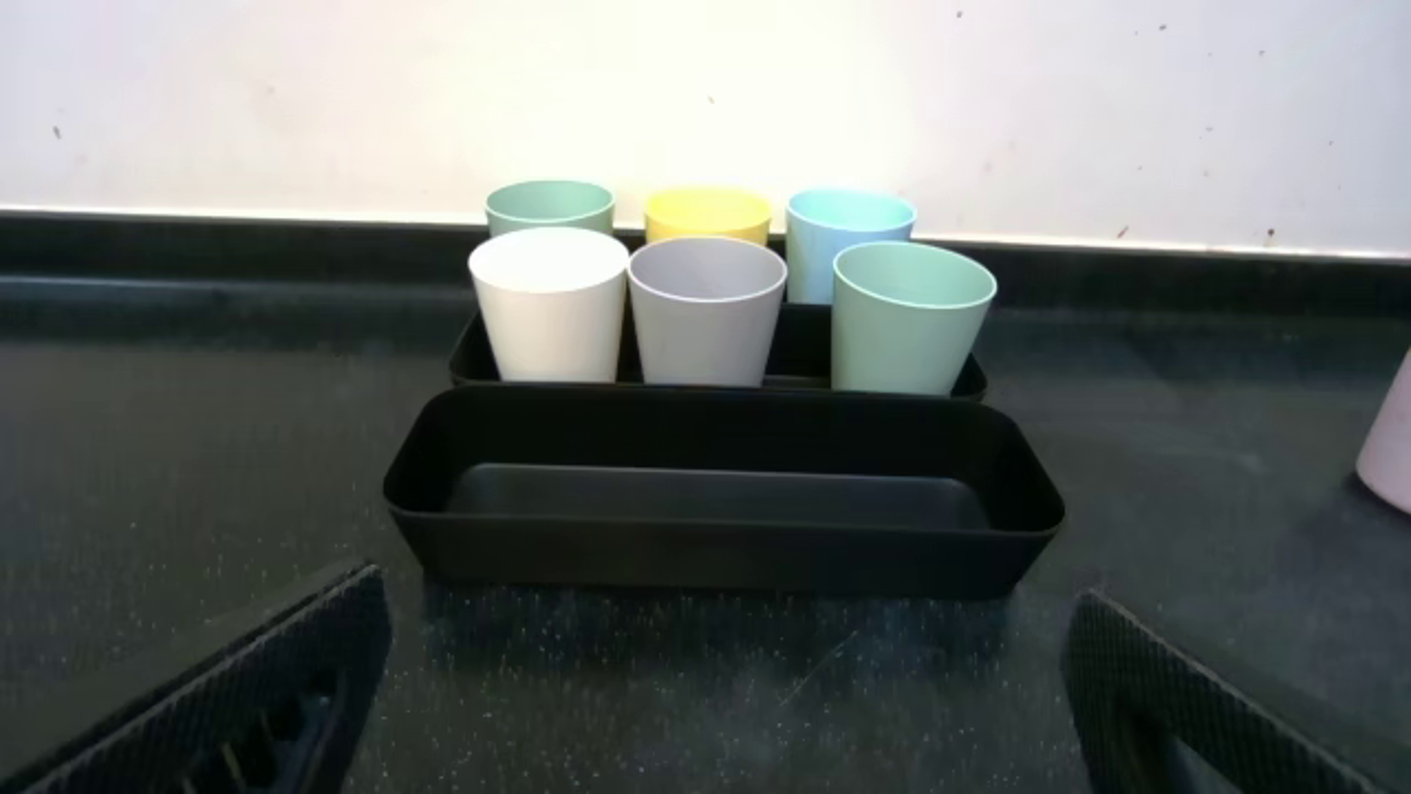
1. If you index the photo as a matrix with rows counted from the top, does the pink cup at (1383, 462) sit in a later row than the grey cup at (708, 279)?
Yes.
2. If the wrist turned the camera toward the pink cup at (1383, 462), would it be turning right or left?
Right.
3. If the image were cropped to keep only x >= width / 2, would the pink cup at (1383, 462) be cut out?
No.
4. With pixel rows counted downward from the top edge, which has the larger row number, the blue cup at (825, 232) or the pink cup at (1383, 462)?
The pink cup.
